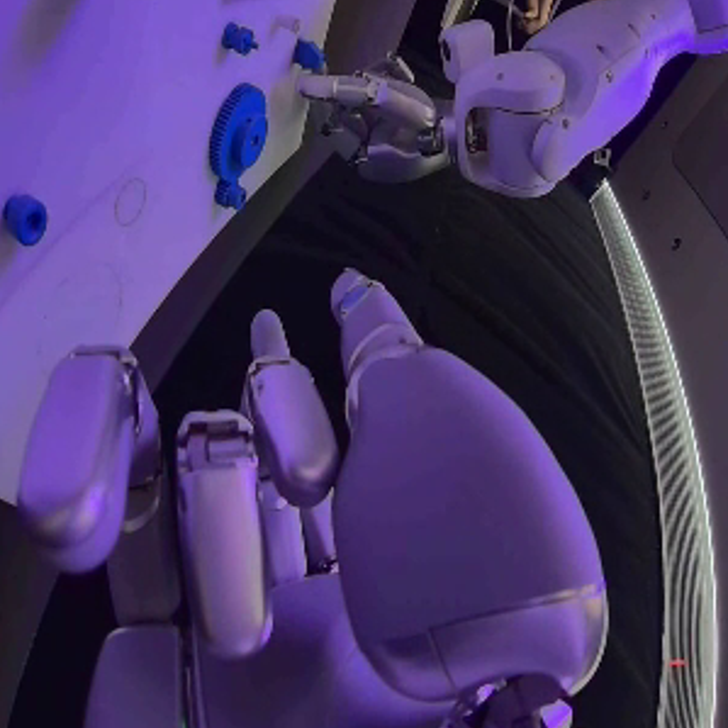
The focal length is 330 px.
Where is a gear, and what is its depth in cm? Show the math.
Location: (239, 125)
Endpoints: (216, 201), (255, 86)
Apparent size = √((255 - 216)² + (201 - 86)²) = 121 px
Actual size ≈ 7.7 cm
Depth = focal length × actual size / apparent size = 330 × 7.7 / 121 = 21.0 cm
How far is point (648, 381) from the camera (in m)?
1.24
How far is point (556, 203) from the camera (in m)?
1.76
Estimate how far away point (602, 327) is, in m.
1.31
